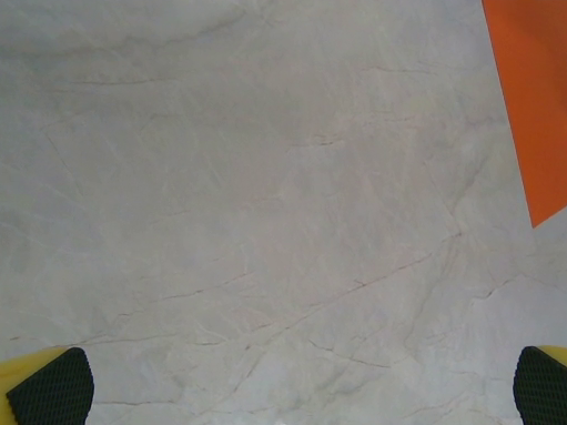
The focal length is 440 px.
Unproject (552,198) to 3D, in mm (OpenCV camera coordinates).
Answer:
(236, -13, 373)

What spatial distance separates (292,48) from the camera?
0.224m

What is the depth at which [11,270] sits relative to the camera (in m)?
0.151

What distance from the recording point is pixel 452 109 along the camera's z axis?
0.297m

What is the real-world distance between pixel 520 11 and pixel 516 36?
0.086 ft

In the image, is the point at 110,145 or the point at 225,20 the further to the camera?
the point at 225,20

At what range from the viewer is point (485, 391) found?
11.77 inches

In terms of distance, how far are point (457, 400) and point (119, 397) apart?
0.707 ft

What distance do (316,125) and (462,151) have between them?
0.130m

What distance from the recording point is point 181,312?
183 mm

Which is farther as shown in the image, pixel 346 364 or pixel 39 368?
pixel 346 364

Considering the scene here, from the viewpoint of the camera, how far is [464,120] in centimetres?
30.5

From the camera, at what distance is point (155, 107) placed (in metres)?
0.182

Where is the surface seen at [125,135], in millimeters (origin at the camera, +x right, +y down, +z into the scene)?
(-63, -31, 175)

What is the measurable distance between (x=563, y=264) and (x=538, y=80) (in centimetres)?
16.5

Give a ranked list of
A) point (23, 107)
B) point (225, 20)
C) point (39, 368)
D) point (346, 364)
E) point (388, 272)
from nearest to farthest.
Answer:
point (39, 368) < point (23, 107) < point (225, 20) < point (346, 364) < point (388, 272)

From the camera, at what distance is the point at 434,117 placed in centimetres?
28.6
